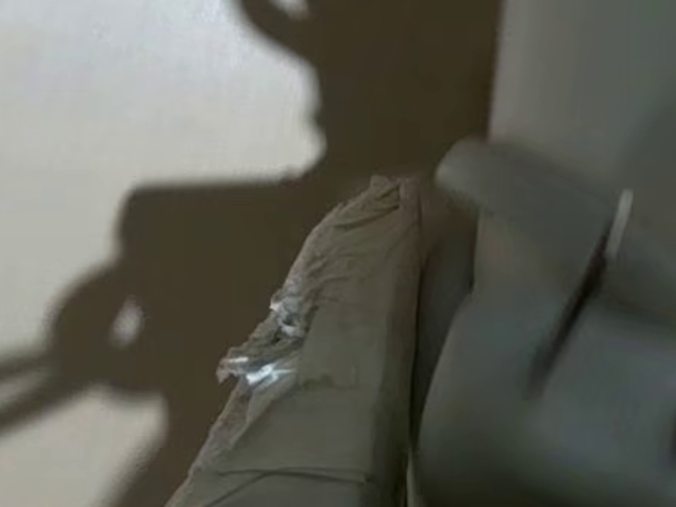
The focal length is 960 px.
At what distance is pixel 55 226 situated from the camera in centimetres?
16.1

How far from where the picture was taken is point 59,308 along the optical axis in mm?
168

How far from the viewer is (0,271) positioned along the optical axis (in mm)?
165

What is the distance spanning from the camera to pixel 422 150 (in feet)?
0.506

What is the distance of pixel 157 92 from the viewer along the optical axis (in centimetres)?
15.1

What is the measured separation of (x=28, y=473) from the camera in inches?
7.27

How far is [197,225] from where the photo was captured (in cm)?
16.0

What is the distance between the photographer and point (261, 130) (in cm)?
15.3

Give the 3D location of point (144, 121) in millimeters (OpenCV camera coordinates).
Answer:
(-28, -20, 153)

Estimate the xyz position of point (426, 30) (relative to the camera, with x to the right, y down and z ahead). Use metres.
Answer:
(0.014, -0.034, 0.146)

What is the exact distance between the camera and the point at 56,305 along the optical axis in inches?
6.60

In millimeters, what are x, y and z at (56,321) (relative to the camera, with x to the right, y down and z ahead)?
(-45, 11, 169)
